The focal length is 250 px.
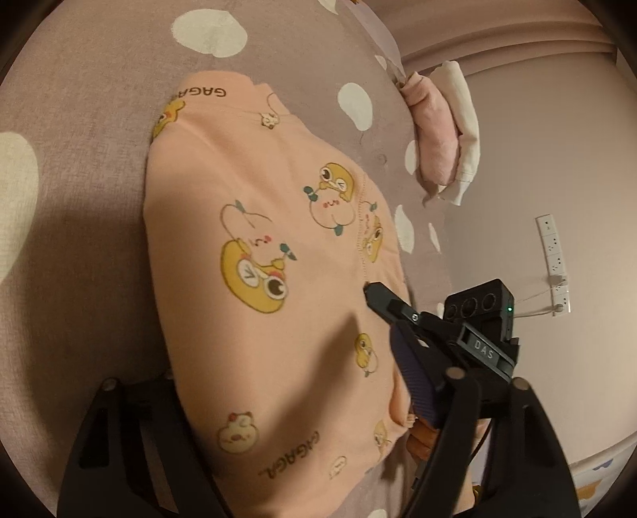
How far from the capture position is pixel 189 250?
0.071 meters

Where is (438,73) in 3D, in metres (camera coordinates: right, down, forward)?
(0.216, -0.340, 0.301)

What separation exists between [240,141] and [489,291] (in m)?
0.243

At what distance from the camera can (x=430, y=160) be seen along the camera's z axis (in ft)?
1.262

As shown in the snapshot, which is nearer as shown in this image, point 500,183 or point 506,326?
point 506,326

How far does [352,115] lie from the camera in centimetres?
24.1

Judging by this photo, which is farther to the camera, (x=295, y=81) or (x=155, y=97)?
(x=295, y=81)

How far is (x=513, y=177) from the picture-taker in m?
0.768

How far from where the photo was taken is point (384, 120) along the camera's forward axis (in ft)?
0.958

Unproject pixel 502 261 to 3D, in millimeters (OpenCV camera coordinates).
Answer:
(760, -4, 802)

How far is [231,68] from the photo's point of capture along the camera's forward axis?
0.122 m

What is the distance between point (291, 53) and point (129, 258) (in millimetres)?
216

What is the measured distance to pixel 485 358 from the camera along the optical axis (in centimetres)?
12.5

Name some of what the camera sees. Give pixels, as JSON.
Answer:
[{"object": "mauve spotted bedspread", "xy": [79, 247]}, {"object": "peach garment", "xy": [254, 223]}, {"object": "power strip", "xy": [553, 263]}]

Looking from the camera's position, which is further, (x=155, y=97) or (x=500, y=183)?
(x=500, y=183)

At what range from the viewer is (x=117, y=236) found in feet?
0.224

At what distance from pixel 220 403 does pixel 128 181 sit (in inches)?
3.46

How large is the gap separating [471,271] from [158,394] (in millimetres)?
1078
